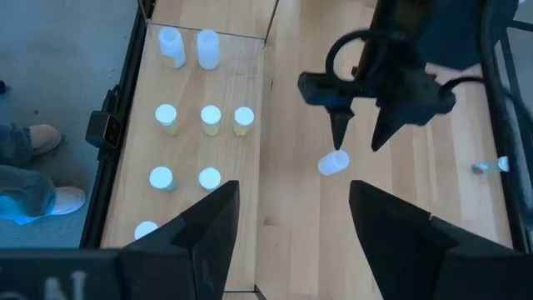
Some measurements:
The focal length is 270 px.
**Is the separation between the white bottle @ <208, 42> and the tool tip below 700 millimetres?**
yes

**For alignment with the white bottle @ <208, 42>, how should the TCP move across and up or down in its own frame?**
93 millimetres left, 65 millimetres up

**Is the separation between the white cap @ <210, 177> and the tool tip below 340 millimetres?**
yes

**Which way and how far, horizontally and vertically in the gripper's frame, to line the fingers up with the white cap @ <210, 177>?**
79 millimetres left, 95 millimetres down

